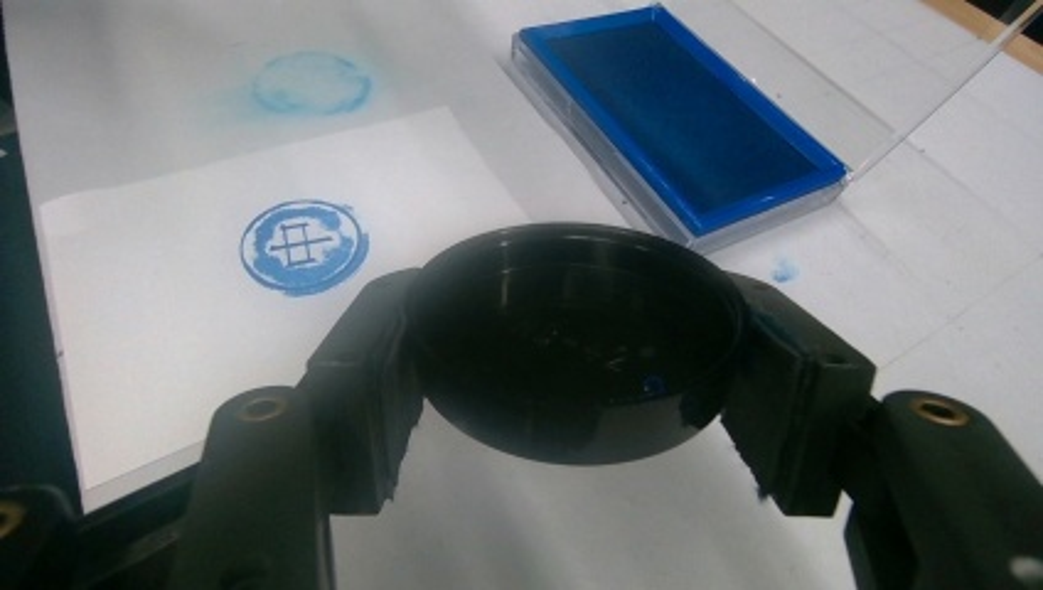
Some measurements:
Q: how wide the stamp at pixel [306, 239] is? Roughly is fine. Tell me briefly.
A: The stamp at pixel [306, 239]: about 4 cm.
Q: Estimate depth: the stamp at pixel [306, 239]. Roughly is fine. Tell me briefly.
A: 19 cm from the camera.
